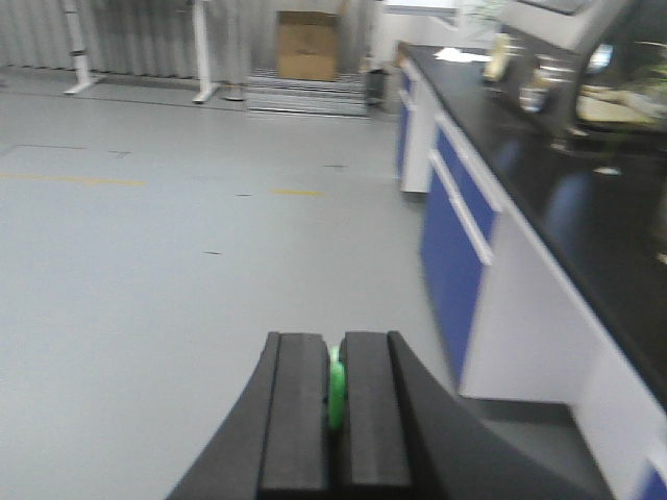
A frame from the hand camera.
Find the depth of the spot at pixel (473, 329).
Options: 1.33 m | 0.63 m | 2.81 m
1.33 m
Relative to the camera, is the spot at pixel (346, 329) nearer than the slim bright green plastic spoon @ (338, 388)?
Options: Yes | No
No
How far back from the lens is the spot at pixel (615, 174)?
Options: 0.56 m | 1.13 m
1.13 m
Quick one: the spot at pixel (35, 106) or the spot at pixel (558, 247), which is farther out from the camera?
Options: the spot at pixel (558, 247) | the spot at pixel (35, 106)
the spot at pixel (35, 106)
